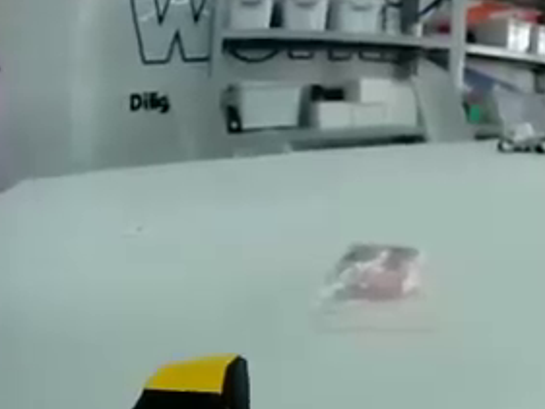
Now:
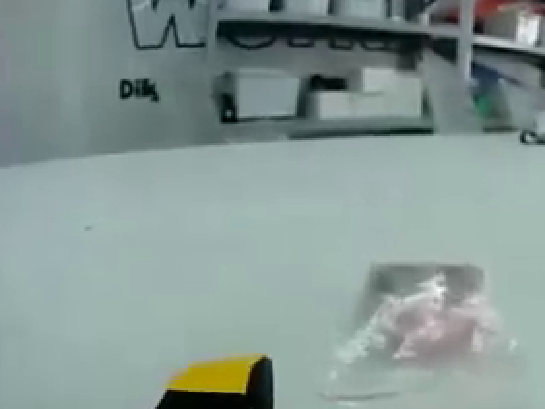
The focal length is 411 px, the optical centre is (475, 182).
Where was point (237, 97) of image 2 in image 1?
[242, 109]
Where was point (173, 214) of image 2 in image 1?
[205, 216]
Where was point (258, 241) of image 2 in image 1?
[274, 234]
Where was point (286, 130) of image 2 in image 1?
[289, 140]
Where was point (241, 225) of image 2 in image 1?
[260, 224]
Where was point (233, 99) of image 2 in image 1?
[238, 111]
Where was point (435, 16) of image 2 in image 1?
[429, 26]
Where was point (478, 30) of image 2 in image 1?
[470, 39]
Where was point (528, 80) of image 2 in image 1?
[522, 85]
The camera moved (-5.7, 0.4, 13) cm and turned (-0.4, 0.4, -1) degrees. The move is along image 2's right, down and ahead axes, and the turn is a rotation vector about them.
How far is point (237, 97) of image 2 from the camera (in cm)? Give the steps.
Same point in image 1: (242, 109)
Lens distortion: too large to triangulate
Depth ≈ 198.6 cm
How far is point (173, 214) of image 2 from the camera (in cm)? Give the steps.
Same point in image 1: (205, 216)
Lens distortion: too large to triangulate
Depth ≈ 36.5 cm
